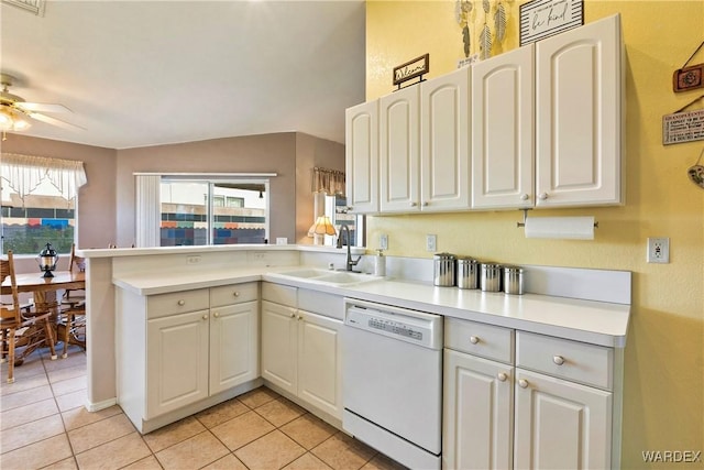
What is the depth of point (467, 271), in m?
1.897
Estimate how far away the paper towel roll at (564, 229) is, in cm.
154.4
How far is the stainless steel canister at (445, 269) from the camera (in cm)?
198.5
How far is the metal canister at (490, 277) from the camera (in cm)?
181.5
